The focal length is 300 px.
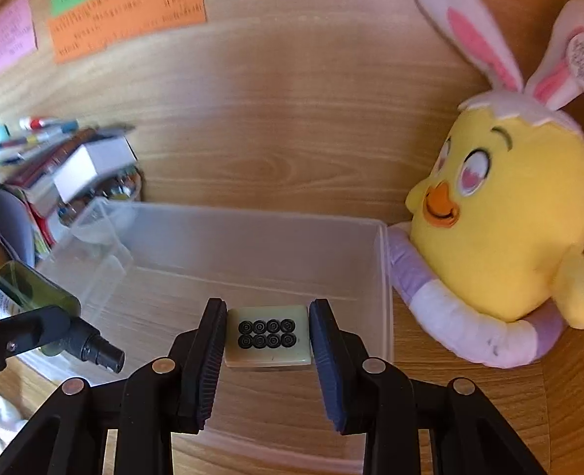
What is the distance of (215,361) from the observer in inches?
3.56

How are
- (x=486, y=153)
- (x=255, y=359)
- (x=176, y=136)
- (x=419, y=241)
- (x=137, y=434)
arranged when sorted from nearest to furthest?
(x=137, y=434), (x=255, y=359), (x=486, y=153), (x=419, y=241), (x=176, y=136)

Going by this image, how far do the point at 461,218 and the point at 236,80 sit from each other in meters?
0.217

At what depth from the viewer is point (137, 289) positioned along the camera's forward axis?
0.263 meters

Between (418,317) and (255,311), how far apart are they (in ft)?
0.321

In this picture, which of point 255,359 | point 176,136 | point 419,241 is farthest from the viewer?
point 176,136

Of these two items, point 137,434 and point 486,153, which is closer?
point 137,434

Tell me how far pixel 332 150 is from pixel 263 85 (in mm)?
88

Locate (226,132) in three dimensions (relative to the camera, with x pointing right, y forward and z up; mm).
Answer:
(-64, 284, 104)

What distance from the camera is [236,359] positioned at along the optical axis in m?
0.108

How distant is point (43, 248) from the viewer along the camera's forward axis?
0.283 meters

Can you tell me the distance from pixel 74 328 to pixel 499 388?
29.1cm

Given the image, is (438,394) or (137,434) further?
(438,394)

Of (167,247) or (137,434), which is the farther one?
(167,247)

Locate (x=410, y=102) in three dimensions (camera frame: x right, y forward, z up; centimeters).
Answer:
(10.5, 23.2, 11.5)

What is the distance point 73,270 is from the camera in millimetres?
215

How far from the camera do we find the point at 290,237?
0.762ft

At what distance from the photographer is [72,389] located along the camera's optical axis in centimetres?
5.8

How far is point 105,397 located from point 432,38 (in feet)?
0.960

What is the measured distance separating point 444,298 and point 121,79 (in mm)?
347

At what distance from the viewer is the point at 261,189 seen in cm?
32.0

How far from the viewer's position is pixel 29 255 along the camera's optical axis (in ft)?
0.885

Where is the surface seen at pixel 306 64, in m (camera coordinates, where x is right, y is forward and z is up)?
(0.015, 0.228, 0.146)
